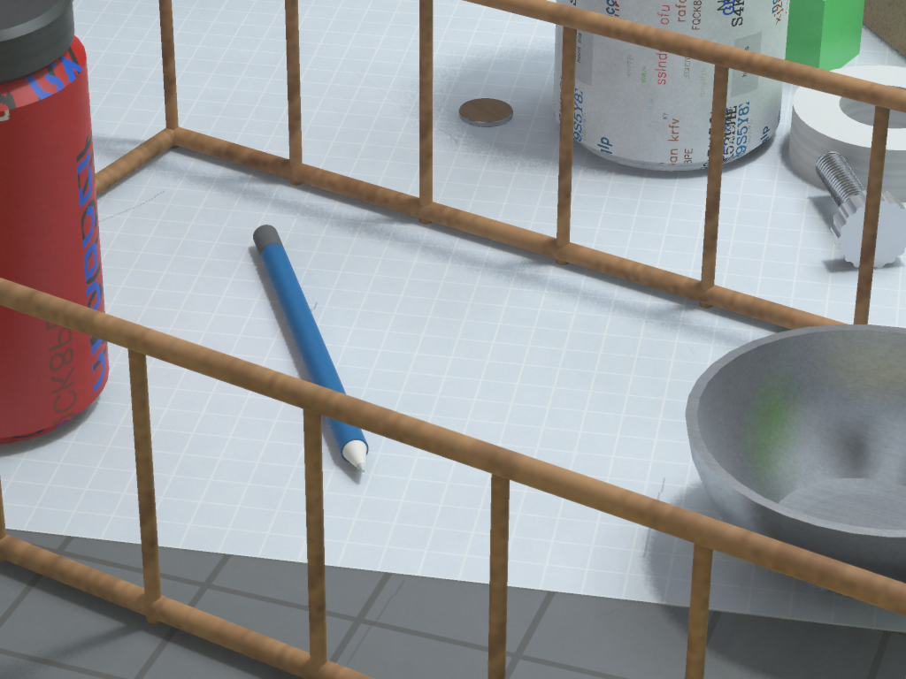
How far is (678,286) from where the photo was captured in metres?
0.797

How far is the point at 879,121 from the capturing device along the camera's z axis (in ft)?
2.412

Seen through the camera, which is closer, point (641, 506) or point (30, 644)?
point (641, 506)

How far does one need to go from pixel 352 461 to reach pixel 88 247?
0.092m

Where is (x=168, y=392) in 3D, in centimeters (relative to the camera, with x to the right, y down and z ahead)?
(-8.1, 1.5, 75.5)

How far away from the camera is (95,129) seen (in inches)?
35.22

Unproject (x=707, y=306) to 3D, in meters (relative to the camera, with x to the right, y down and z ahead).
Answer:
(0.077, -0.010, 0.796)

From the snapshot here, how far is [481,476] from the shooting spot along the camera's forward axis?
72.0 cm

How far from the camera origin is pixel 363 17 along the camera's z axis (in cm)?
97.3

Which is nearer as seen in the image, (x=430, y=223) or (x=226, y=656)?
(x=226, y=656)

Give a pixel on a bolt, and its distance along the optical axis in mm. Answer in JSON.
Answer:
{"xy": [853, 213], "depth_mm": 806}

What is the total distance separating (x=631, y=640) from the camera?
2.164ft

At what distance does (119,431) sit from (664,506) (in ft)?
0.740

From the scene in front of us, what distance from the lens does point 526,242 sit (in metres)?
0.820

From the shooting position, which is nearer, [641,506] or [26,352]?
[641,506]

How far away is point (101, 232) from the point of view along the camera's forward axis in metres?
0.834

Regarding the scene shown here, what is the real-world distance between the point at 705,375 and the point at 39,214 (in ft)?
0.590

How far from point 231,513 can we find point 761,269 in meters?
0.203
